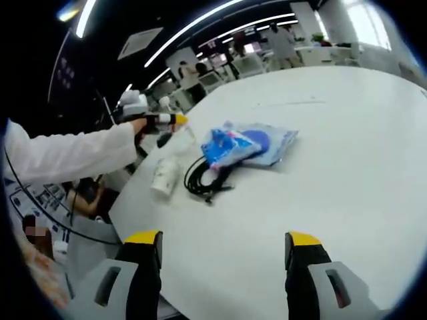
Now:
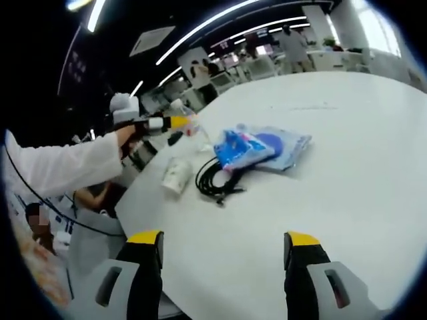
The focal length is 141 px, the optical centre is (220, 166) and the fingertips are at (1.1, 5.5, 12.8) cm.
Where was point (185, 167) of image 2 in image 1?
[173, 167]
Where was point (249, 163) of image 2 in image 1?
[236, 160]
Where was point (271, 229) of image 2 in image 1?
[261, 227]
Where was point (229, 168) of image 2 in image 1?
[216, 166]
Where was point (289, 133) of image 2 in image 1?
[275, 128]
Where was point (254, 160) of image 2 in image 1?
[240, 157]
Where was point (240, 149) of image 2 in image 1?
[227, 147]
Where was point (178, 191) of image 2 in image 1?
[167, 191]
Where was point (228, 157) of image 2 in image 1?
[215, 156]
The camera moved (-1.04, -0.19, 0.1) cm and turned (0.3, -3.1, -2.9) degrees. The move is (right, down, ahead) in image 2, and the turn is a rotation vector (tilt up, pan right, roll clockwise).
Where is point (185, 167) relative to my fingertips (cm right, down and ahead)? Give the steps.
In image 1: (173, 167)
Lens distortion: small
With the camera's turn undone = (173, 167) rotated by (-0.3, 3.1, 2.9) degrees = (181, 166)
Shift in x = 181 - 185 = -4 px, too small to triangulate
Depth ≈ 33.7 cm
Right of the camera ≈ -8.5 cm
Down from the camera ≈ 0.1 cm
Offset = (right, down, depth) - fingertips = (-8.5, 0.1, 33.7) - (1.1, 5.5, 12.8) = (-9.6, -5.4, 20.9) cm
Would closing now pinch that exact spot? no
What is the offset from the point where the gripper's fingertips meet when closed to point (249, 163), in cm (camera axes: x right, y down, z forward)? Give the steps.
In image 1: (236, 160)
Lens distortion: small
With the camera's turn undone = (236, 160) rotated by (-0.3, 3.1, 2.9) degrees = (244, 162)
Shift in x = 244 - 249 = -5 px, too small to triangulate
Depth ≈ 25.9 cm
Right of the camera = (x - centre x) · depth / focal length = (249 - 220) · 25.9 / 141 = 5.3 cm
Down from the camera = (y - centre y) · depth / focal length = (163 - 166) · 25.9 / 141 = -0.6 cm
Offset = (right, down, depth) - fingertips = (5.3, -0.6, 25.9) - (1.1, 5.5, 12.8) = (4.2, -6.1, 13.1) cm
Would closing now pinch that exact spot? no
